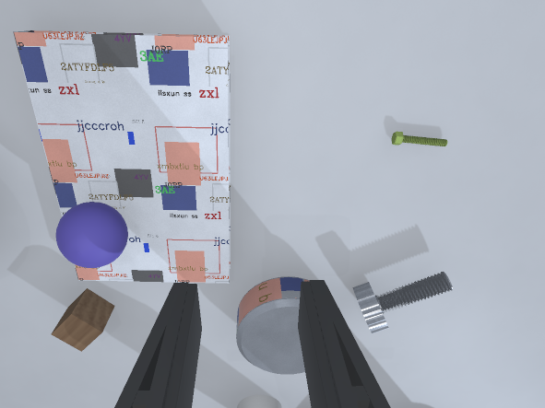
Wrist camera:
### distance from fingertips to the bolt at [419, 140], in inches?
Approximately 8.0 inches.

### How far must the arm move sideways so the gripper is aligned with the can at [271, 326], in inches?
About 0.7 inches to the right, I think.

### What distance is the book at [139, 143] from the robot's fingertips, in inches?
It's 6.8 inches.

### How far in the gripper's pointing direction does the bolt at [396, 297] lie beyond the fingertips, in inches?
Something like 5.9 inches.

